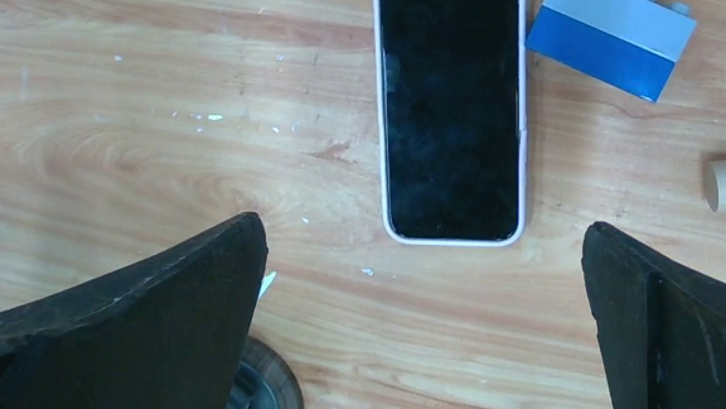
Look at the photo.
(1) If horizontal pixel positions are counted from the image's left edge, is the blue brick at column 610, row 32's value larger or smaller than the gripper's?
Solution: larger
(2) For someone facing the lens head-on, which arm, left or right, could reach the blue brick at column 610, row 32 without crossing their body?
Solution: left
